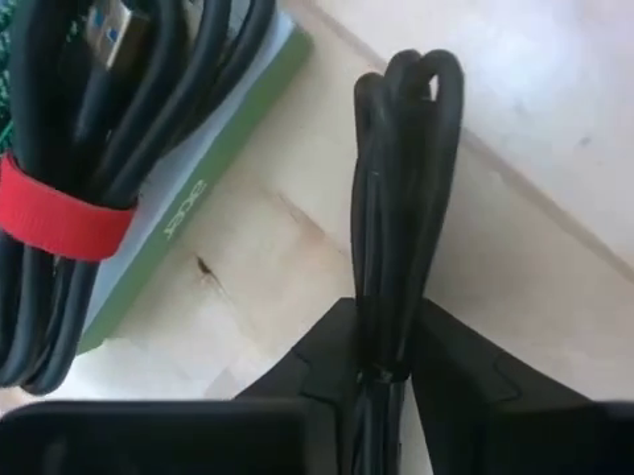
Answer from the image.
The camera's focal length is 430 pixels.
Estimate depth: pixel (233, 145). 10.1 cm.
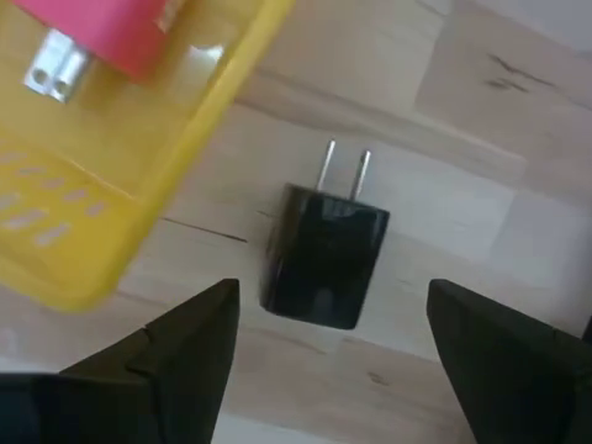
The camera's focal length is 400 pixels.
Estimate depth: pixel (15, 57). 12.6 cm.
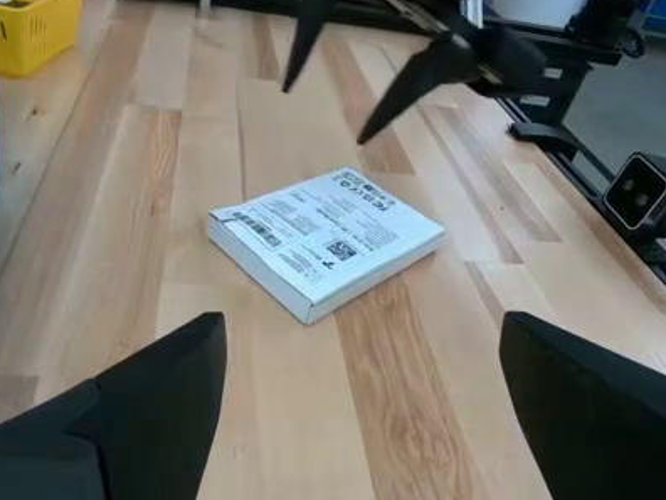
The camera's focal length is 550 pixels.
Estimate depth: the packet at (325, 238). 32.9 cm.
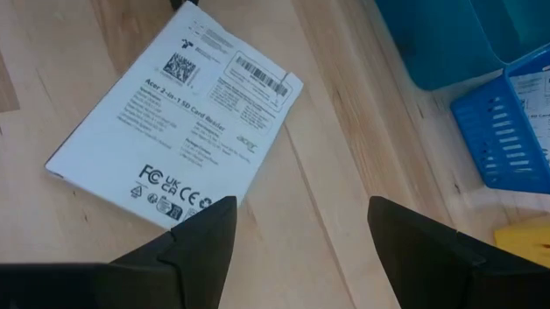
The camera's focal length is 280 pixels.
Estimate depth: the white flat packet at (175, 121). 14.5 cm.
